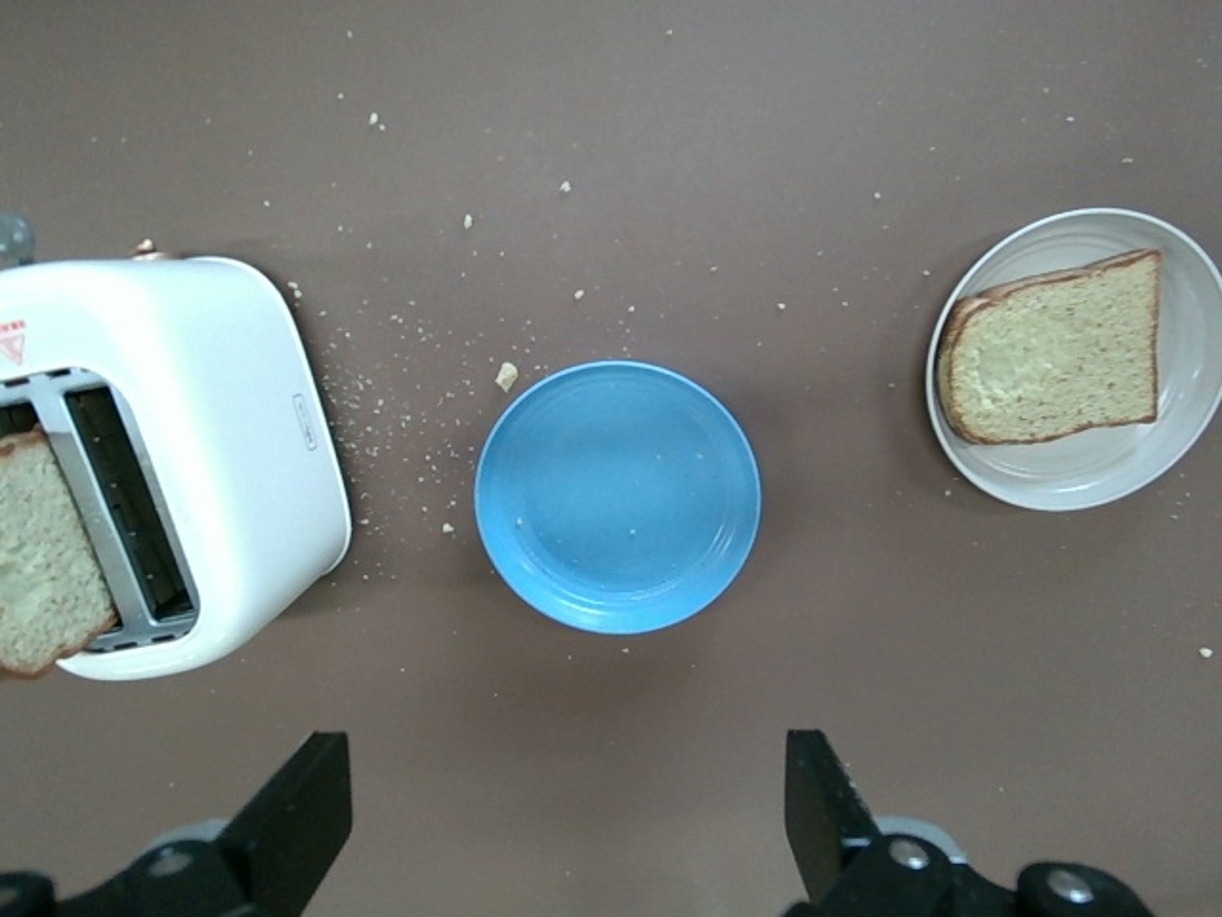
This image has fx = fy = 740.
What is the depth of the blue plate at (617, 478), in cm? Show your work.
Real span ~ 19.8 cm
Edge pixels: (519, 399), (717, 597)
Span in pixels = sqrt((717 - 519)**2 + (597 - 399)**2) = 280 px
Distance = focal length * real span / span in pixels = 740 * 19.8 / 280 = 52.3 cm
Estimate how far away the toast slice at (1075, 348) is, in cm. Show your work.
Real span ~ 14.0 cm
Edge pixels: (937, 375), (1155, 333)
Span in pixels = sqrt((1155 - 937)**2 + (375 - 333)**2) = 222 px
Distance = focal length * real span / span in pixels = 740 * 14.0 / 222 = 46.7 cm
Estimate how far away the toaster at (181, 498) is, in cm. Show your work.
Real span ~ 21.3 cm
Edge pixels: (121, 260), (222, 656)
Span in pixels = sqrt((222 - 121)**2 + (656 - 260)**2) = 409 px
Distance = focal length * real span / span in pixels = 740 * 21.3 / 409 = 38.5 cm
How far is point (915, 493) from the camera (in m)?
0.53
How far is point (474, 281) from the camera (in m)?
0.50
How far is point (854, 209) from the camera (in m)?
0.48
